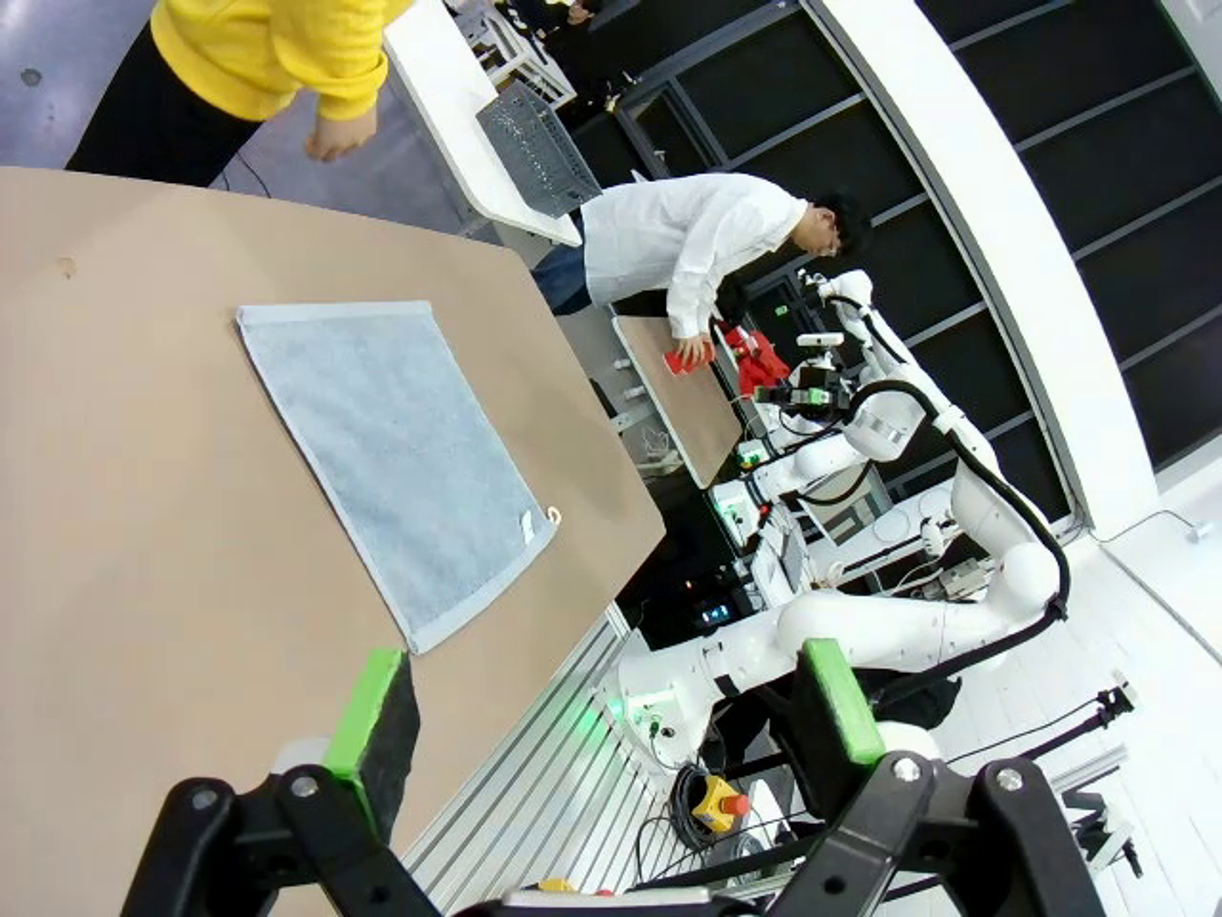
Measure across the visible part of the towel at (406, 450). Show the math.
True size ≈ 34.2 cm
Edge pixels: (327, 306), (490, 600)
Apparent size = √((490 − 327)² + (600 − 306)²) = 336 px
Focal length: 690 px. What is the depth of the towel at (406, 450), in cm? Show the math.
Distance from the camera = focal length × true size / apparent size = 690 × 34.2 / 336 = 70.2 cm
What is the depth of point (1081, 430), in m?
3.708
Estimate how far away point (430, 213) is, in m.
3.061
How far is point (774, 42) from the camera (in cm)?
381.3
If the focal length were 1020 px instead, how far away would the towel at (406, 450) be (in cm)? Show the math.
Distance from the camera = focal length × true size / apparent size = 1020 × 34.2 / 336 = 103.8 cm
